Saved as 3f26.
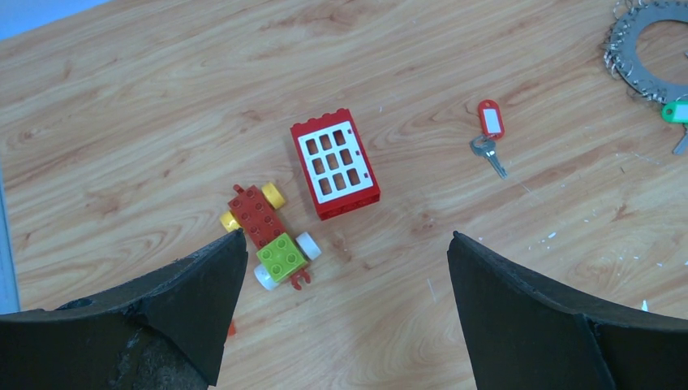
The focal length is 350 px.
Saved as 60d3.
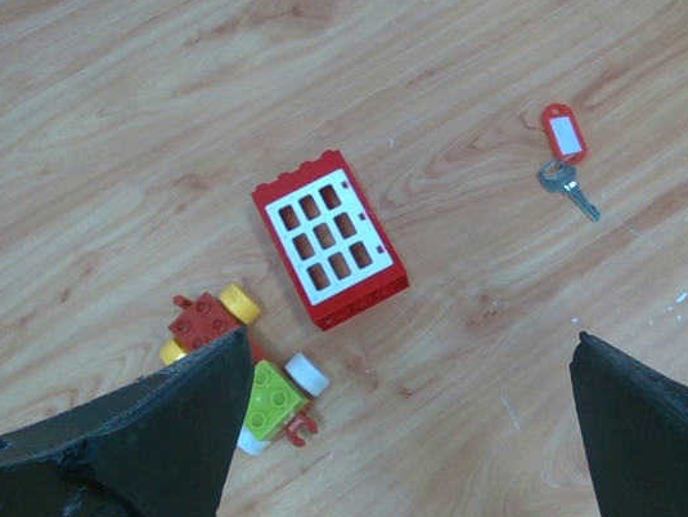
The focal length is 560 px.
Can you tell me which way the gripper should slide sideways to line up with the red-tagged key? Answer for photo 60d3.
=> right
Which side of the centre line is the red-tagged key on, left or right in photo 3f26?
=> right
